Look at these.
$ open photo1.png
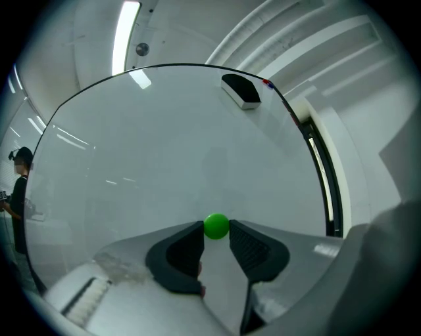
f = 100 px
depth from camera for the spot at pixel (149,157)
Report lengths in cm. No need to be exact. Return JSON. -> {"value_cm": 13}
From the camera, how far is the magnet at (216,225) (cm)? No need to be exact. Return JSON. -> {"value_cm": 10}
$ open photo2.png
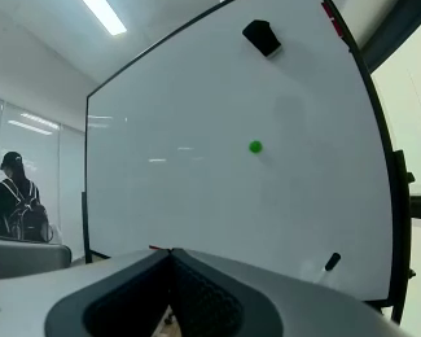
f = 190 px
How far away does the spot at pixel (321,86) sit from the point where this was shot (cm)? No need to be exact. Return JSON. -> {"value_cm": 42}
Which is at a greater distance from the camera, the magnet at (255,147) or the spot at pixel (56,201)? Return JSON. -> {"value": "spot at pixel (56,201)"}
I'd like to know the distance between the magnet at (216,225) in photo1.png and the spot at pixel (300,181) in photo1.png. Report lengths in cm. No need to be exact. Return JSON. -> {"value_cm": 19}
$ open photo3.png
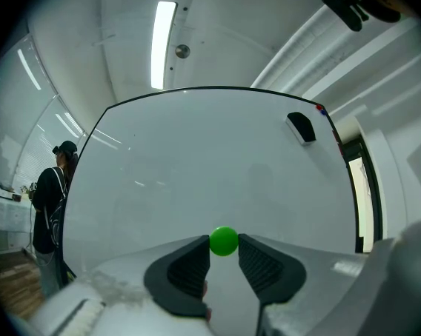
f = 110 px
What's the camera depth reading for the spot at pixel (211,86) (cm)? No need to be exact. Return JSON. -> {"value_cm": 43}
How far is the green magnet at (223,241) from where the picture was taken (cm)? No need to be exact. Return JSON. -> {"value_cm": 9}
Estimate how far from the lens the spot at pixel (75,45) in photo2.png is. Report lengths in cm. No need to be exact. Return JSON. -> {"value_cm": 222}
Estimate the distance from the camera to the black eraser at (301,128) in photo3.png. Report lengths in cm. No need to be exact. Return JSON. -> {"value_cm": 27}
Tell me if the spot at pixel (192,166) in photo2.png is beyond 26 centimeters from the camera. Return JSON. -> {"value": true}
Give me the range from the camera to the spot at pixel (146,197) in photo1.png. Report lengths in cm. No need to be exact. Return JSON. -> {"value_cm": 12}
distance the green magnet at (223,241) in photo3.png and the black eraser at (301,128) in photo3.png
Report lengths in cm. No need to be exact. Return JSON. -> {"value_cm": 37}
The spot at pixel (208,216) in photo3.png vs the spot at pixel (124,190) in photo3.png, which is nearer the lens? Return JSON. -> {"value": "spot at pixel (208,216) in photo3.png"}
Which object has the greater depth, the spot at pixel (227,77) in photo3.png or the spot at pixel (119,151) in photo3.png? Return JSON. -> {"value": "spot at pixel (227,77) in photo3.png"}
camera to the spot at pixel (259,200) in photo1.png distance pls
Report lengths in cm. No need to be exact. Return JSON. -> {"value_cm": 14}
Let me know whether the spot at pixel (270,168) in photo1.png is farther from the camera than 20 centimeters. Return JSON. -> {"value": false}
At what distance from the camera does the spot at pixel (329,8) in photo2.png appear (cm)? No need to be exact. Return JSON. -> {"value_cm": 39}
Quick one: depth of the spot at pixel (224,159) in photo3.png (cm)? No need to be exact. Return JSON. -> {"value_cm": 28}
